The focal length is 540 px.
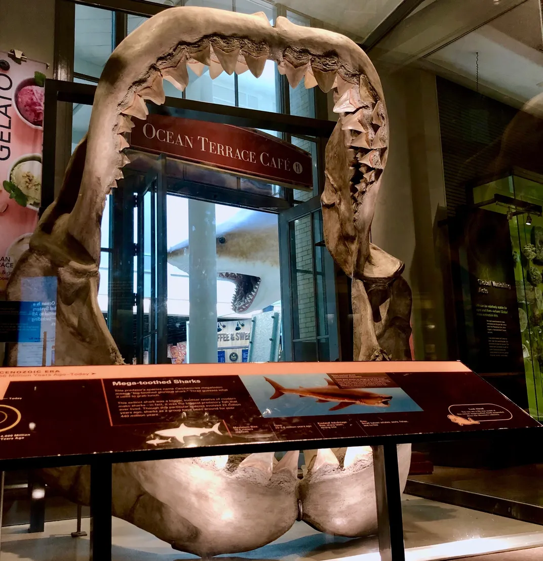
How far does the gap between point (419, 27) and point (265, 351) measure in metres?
2.11

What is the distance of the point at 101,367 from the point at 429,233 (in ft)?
8.19

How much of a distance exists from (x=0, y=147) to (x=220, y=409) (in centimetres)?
190

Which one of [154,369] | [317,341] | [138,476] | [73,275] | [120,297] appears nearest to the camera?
[154,369]

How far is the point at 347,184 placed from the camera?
1.71m

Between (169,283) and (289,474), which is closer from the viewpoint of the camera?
(289,474)

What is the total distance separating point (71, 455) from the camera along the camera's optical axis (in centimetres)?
67

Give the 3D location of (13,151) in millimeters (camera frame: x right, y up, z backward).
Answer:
(-1078, 539, -2256)

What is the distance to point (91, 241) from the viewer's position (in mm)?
1371

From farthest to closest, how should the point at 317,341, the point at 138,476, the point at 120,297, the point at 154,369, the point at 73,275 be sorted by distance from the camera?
the point at 317,341
the point at 120,297
the point at 73,275
the point at 138,476
the point at 154,369

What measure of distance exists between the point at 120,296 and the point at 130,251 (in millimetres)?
188

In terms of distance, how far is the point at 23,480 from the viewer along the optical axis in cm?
167

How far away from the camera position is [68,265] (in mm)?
1389

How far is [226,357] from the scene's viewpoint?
7.05 ft

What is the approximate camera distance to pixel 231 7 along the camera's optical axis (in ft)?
8.30

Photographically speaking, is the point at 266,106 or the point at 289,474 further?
the point at 266,106

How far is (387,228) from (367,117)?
5.58ft

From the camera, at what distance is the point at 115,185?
133 centimetres

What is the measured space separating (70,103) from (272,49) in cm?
130

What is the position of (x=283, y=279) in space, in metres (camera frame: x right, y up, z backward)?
(0.06, 0.00, -2.60)

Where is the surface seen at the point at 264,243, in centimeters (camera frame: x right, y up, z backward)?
(-4, 18, -266)

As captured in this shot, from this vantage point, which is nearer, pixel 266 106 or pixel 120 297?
pixel 120 297

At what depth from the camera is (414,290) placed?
3012 millimetres
